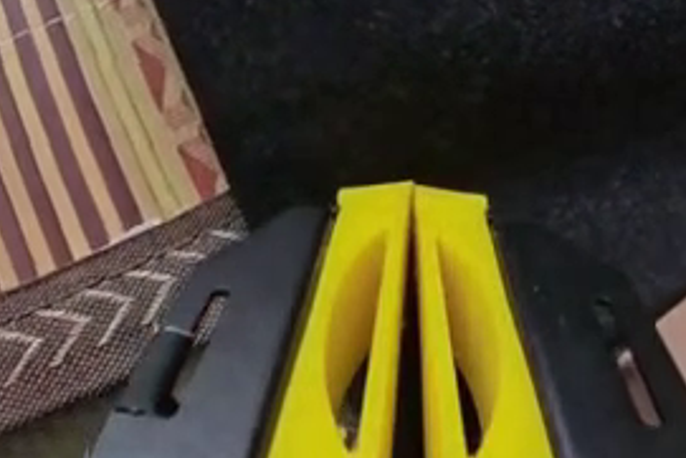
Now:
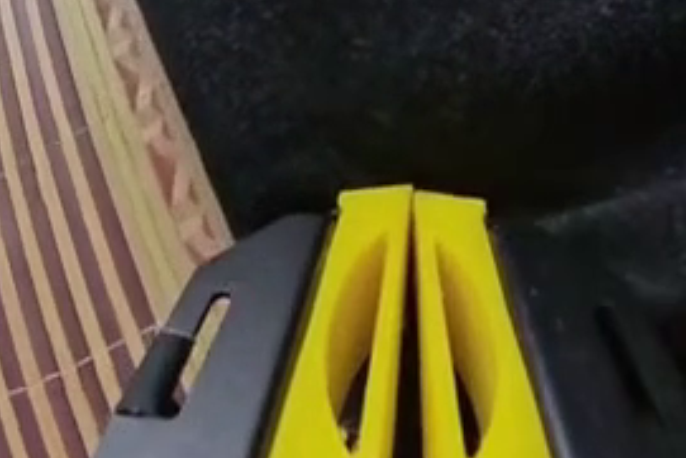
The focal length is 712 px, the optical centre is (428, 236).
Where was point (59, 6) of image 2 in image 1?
out of view
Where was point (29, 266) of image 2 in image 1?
out of view
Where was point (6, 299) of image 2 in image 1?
out of view
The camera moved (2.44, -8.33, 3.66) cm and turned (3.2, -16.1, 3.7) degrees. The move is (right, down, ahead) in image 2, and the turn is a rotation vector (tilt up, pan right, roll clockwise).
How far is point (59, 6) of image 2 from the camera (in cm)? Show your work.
In image 1: out of view, so can't triangulate
Estimated depth ≈ 26.6 cm
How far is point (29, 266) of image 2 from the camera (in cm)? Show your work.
In image 1: out of view, so can't triangulate
Estimated depth ≈ 22.5 cm
